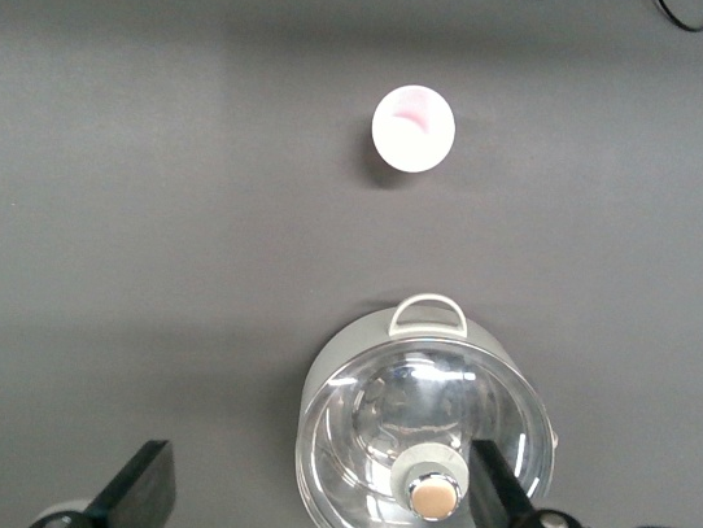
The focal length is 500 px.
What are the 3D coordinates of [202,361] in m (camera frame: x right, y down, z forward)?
(-0.174, 0.114, 0.581)

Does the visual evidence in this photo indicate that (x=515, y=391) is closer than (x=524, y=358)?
Yes

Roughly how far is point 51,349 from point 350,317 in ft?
1.156

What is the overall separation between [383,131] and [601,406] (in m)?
0.416

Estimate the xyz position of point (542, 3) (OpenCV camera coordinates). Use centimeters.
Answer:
(20.1, -27.4, 53.5)

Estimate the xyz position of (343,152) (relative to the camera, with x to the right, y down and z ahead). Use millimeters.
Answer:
(-9, -121, 551)

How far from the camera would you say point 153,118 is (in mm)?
542

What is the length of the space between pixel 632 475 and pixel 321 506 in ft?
1.337

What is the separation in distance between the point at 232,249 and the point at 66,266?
7.51 inches

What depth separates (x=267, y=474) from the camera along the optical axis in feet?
1.979

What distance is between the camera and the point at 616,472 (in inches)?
24.06

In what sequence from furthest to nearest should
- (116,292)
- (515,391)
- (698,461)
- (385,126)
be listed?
(698,461)
(116,292)
(385,126)
(515,391)

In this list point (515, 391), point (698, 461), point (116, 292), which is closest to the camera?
point (515, 391)

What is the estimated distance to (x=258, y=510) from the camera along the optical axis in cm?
61.0

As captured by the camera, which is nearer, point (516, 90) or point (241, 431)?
point (516, 90)

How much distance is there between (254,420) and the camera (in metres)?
0.593

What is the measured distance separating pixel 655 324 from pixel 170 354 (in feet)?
1.864

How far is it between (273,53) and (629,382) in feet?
1.820

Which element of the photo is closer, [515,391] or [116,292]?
[515,391]

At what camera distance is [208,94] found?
54.0 cm

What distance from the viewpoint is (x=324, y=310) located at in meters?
0.575

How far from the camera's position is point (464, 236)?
0.567 meters

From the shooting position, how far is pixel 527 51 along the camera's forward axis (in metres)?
0.542
